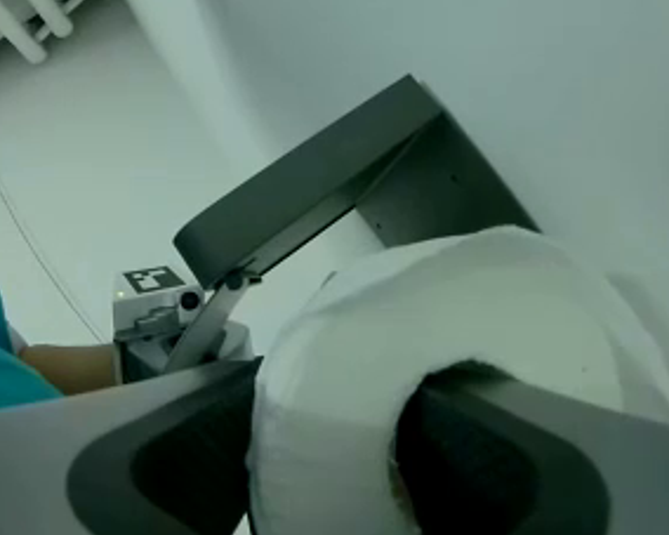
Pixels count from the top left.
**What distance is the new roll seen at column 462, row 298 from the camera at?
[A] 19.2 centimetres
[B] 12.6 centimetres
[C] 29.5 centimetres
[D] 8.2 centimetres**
[D]

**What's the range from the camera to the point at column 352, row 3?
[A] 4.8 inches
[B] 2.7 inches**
[A]

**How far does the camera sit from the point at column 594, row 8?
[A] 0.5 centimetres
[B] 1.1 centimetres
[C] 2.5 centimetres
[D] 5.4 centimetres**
[D]

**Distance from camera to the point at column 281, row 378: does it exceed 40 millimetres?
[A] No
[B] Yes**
[B]

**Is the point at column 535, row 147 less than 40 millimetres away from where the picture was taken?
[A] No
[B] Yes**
[A]

